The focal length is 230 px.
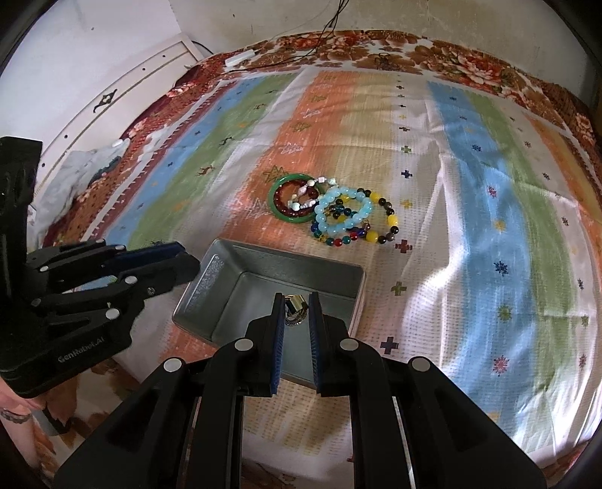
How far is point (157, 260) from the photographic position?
0.14 m

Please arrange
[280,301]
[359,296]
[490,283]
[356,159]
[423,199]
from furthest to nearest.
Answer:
[356,159] → [423,199] → [490,283] → [359,296] → [280,301]

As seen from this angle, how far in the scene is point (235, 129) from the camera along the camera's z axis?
44.1cm

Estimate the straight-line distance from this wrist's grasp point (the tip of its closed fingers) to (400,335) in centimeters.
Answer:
10.9

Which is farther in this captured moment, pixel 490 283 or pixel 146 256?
pixel 490 283

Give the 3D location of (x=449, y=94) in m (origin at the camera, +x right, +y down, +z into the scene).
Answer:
(0.390, -0.397, 0.409)

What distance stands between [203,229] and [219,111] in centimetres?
41.4

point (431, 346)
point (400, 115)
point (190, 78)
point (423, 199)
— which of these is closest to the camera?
point (431, 346)

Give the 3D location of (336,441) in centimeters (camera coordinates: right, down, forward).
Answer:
(3.1, 16.7, 14.4)

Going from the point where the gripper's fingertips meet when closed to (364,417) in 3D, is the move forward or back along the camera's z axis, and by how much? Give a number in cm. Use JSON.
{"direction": "back", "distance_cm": 8.2}

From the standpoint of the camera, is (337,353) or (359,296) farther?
(359,296)

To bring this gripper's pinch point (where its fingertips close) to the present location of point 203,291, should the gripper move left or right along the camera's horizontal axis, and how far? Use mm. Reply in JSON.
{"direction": "left", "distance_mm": 92}

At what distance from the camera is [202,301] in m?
0.20

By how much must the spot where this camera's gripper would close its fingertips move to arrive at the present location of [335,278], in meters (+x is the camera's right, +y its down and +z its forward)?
(0.028, -0.010, 0.061)

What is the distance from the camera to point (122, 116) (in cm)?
65.1

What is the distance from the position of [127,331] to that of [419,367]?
0.12 metres

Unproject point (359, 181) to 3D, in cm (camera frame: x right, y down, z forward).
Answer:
(8.1, -8.9, 30.1)

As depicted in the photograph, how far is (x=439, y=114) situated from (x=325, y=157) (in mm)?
283

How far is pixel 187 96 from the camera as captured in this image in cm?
68.0

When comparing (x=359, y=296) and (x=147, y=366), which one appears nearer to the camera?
(x=359, y=296)

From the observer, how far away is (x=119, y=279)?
94 millimetres

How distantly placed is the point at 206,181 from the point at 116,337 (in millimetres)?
344

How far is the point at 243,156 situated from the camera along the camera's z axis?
1.244 feet

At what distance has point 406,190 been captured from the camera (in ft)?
0.91

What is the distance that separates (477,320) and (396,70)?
706 millimetres

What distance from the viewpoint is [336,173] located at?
31.7 cm

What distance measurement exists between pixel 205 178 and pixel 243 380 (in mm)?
372
